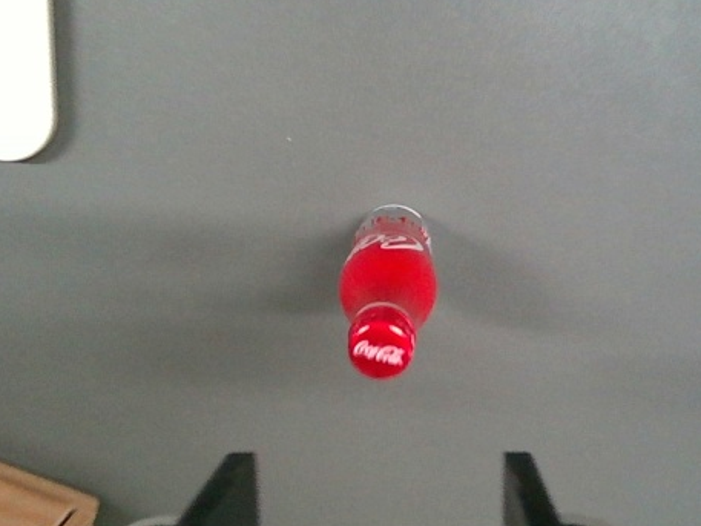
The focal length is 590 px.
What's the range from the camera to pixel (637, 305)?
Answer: It's roughly 16.2 inches from the lens.
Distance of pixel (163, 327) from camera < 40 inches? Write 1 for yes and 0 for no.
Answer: 1
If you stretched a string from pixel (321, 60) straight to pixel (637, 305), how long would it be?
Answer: Approximately 11.0 inches.
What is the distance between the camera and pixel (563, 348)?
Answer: 16.8 inches.
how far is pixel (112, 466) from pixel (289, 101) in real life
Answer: That's roughly 12.6 inches.
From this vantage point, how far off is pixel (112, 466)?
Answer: I'd say 19.1 inches.
